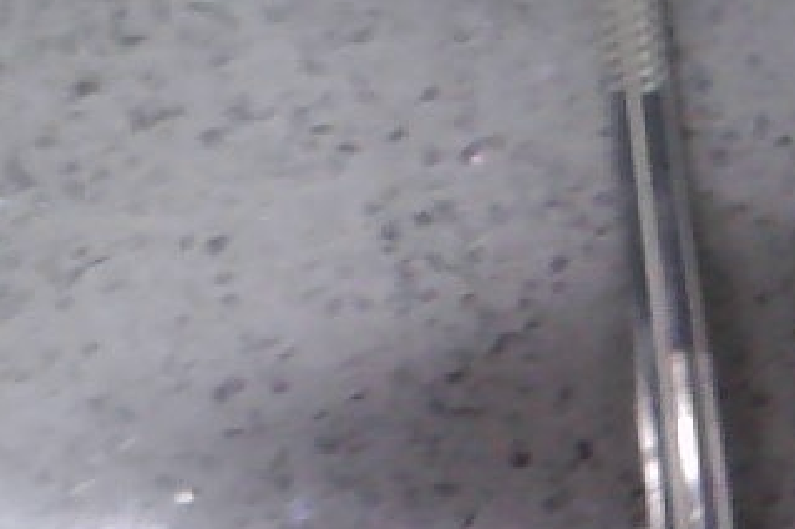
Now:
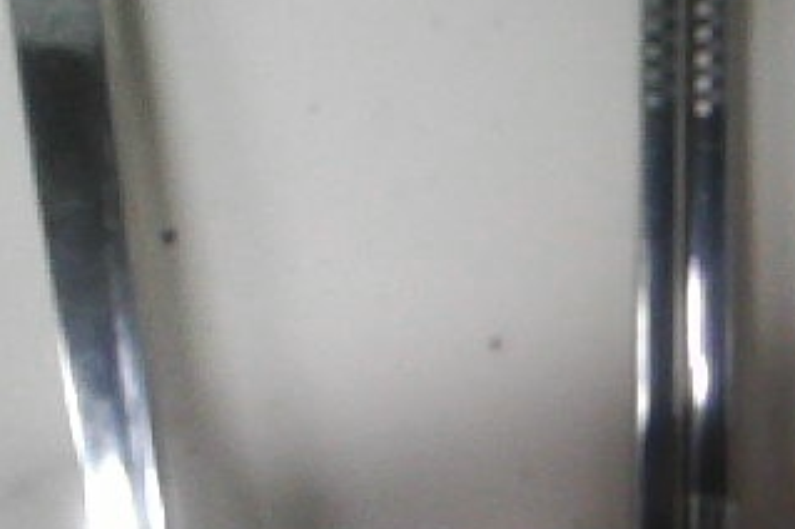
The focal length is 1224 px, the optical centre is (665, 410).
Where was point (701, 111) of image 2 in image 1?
moved
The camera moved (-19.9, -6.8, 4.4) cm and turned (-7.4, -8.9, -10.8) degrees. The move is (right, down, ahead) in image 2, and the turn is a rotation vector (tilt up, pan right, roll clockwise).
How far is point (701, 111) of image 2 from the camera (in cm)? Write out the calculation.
Match in image 1: it moved, so can't triangulate
Depth by eye ≈ 10.7 cm
